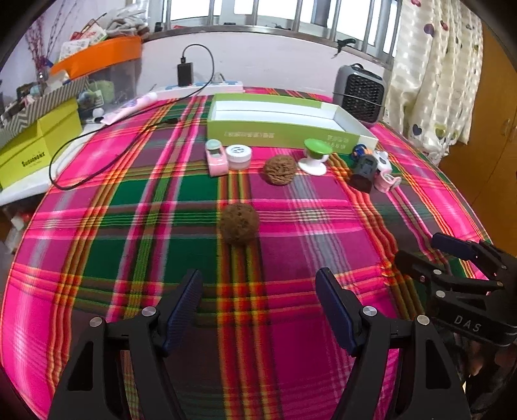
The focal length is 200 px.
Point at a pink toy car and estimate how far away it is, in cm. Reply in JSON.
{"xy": [216, 158], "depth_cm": 17.6}
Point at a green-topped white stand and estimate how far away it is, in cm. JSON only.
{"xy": [317, 155], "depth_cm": 19.4}
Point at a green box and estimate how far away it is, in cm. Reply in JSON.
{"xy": [281, 129], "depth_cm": 21.9}
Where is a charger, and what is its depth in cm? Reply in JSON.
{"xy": [185, 73], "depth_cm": 37.9}
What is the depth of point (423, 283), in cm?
10.3
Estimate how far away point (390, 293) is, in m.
0.120
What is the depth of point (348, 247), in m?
0.147
